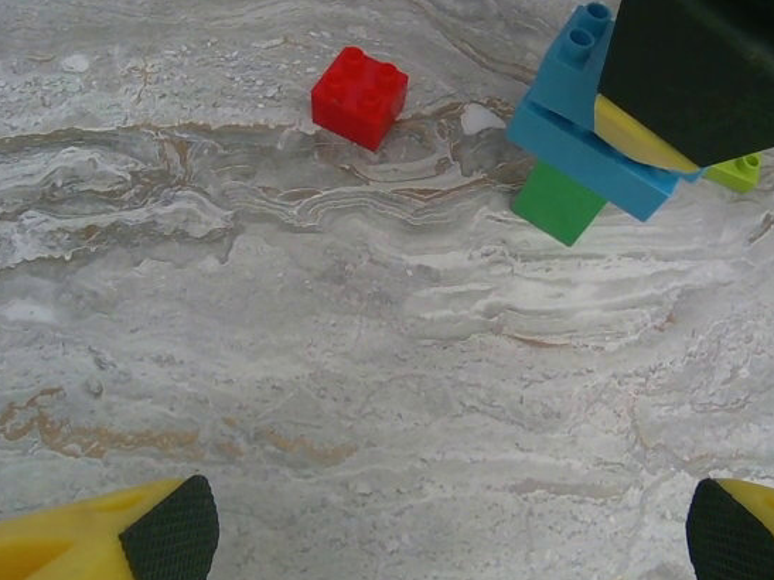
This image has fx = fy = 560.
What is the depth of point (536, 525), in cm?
20.0
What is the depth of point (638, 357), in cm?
23.2
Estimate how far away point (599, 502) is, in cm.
20.6
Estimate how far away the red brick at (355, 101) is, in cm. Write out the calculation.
Actual size ~ 3.6 cm
Edges: (339, 134), (377, 60)
Size in the image = sqrt((377 - 339)**2 + (134 - 60)**2) = 83 px
Depth = focal length * actual size / size in the image = 560 * 3.6 / 83 = 24.3 cm
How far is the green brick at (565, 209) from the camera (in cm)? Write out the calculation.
Actual size ~ 3.1 cm
Edges: (525, 185), (588, 224)
Size in the image = sqrt((588 - 525)**2 + (224 - 185)**2) = 74 px
Depth = focal length * actual size / size in the image = 560 * 3.1 / 74 = 23.5 cm
